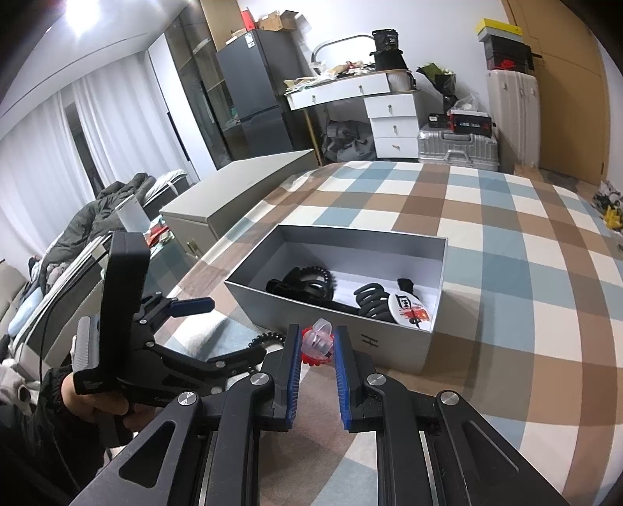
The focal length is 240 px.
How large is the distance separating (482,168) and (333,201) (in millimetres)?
1134

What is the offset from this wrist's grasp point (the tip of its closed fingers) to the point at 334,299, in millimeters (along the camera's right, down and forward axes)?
(15, -6, 119)

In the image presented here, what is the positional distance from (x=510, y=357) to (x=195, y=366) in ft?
0.822

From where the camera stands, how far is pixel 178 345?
252mm

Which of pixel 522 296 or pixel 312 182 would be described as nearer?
pixel 522 296

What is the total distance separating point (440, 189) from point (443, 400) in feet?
1.318

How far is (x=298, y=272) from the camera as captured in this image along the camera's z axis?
228mm

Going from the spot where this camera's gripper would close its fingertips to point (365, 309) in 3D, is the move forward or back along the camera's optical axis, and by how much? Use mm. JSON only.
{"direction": "forward", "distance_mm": 49}

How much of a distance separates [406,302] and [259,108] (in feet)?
6.959

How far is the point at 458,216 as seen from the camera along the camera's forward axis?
0.998 feet

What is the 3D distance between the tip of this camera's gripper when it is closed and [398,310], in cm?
6.6

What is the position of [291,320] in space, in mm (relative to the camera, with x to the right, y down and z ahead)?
(-23, 41, 196)

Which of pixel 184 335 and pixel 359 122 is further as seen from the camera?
pixel 359 122

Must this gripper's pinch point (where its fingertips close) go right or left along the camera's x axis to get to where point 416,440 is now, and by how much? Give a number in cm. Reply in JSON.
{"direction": "right", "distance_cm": 2.5}

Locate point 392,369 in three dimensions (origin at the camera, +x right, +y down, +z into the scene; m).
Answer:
(0.059, 0.080, 0.175)

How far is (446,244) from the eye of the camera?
0.176 metres

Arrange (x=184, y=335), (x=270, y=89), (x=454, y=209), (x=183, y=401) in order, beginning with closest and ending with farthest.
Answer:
(x=183, y=401), (x=184, y=335), (x=454, y=209), (x=270, y=89)

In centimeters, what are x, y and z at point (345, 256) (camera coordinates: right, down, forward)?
(2.8, -1.4, 25.4)

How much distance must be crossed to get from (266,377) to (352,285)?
7.40 inches

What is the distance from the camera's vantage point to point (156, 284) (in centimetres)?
74.9

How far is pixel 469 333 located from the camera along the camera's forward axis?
0.582ft

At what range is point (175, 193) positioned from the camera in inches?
57.19

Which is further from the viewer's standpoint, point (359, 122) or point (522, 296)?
point (359, 122)

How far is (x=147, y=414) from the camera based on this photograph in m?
0.126

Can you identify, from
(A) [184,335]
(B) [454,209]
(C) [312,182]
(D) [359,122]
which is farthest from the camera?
(D) [359,122]

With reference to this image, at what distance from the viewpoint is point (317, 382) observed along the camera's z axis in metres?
0.186

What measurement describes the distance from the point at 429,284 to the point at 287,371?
17.9 centimetres
